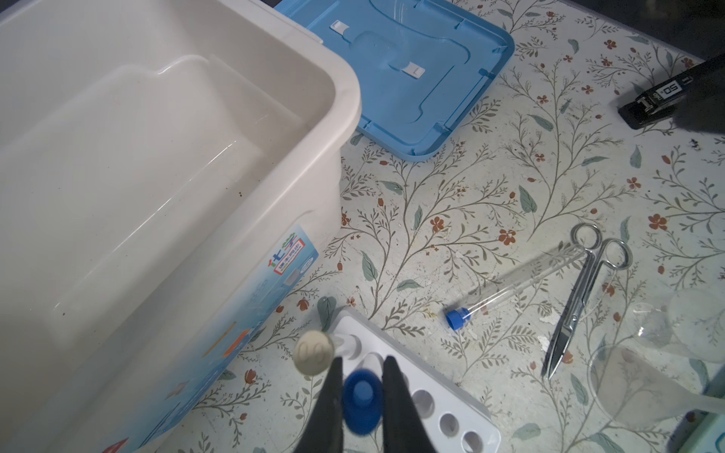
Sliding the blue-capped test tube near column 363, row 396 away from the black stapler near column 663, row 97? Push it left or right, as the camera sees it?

Left

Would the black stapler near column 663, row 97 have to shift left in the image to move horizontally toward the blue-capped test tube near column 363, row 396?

Yes

